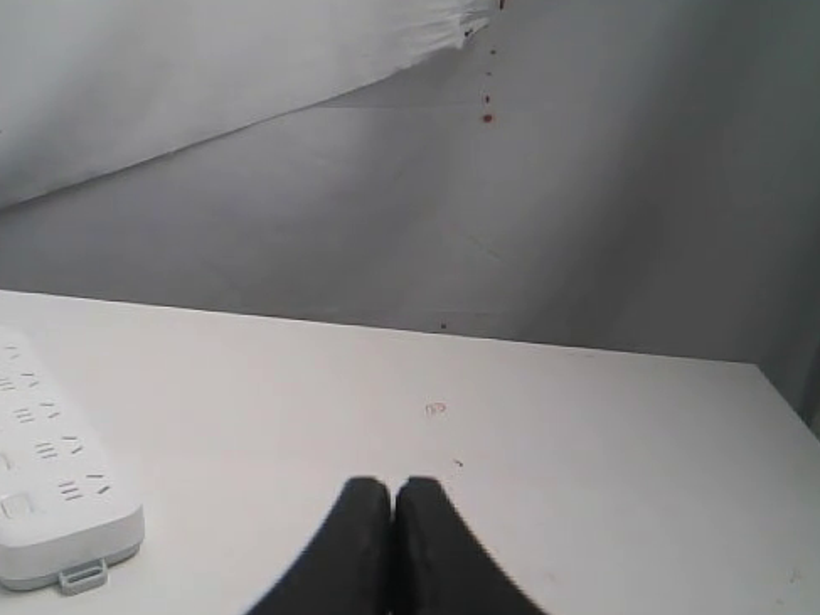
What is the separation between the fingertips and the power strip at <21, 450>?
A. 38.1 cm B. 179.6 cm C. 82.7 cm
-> A. 38.1 cm
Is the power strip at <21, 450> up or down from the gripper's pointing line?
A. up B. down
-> B. down
